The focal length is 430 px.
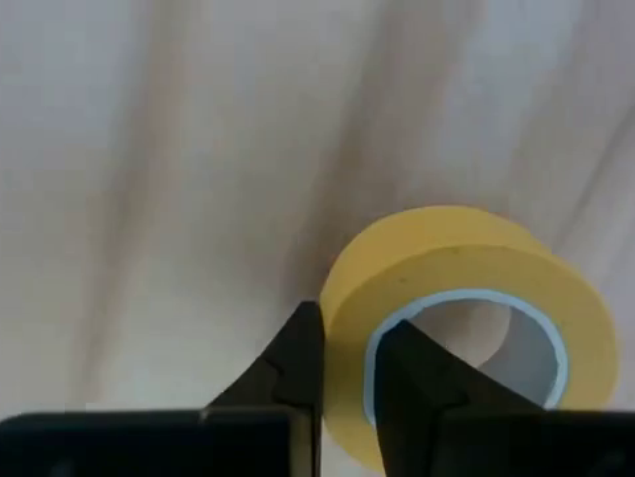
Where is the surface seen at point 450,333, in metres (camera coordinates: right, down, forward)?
(0.034, 0.025, 0.112)

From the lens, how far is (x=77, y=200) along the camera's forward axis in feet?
0.317

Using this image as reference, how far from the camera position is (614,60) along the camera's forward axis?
102mm

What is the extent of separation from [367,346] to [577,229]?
0.236ft

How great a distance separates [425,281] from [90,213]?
77mm

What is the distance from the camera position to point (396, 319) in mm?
85

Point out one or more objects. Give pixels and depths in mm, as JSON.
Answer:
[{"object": "yellow tape roll", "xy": [465, 252], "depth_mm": 82}]

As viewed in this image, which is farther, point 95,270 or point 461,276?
point 95,270

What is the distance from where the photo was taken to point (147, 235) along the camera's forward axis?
10.2cm

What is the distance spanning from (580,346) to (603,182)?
4.8cm

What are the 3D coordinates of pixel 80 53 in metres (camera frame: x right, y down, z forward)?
(-0.049, -0.038, 0.086)

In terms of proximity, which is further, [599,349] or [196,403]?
[196,403]

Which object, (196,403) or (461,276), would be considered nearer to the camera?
(461,276)

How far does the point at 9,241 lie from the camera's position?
98 millimetres

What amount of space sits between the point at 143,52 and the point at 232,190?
34 millimetres

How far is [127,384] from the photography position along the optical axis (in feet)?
0.382

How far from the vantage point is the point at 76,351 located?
11.1cm

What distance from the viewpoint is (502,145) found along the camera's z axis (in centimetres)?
10.6
